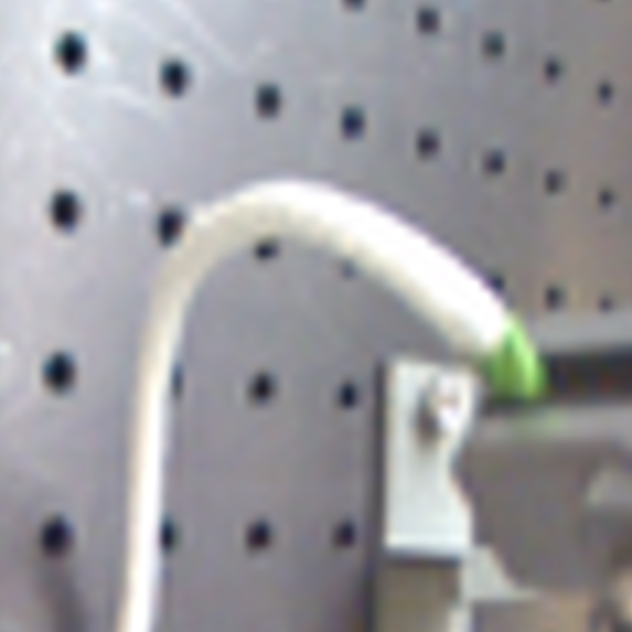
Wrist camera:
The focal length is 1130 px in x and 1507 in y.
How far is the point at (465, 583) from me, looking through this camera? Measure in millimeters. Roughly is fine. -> 281
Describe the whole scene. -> A white cable rises from the bottom of the view, bends over in an arch and comes down to a green end at the right. Below that end are a pale metal-looking piece and a grey part, both blurry. A grey panel dotted with dark holes fills the background.
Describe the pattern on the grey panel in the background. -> Rows of dark round holes
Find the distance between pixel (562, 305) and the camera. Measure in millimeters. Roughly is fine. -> 321
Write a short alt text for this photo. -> A white cable with a green end arches in front of a grey perforated panel.
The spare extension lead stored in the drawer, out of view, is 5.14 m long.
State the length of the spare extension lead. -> 5.14 m
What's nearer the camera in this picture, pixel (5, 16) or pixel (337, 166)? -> pixel (5, 16)
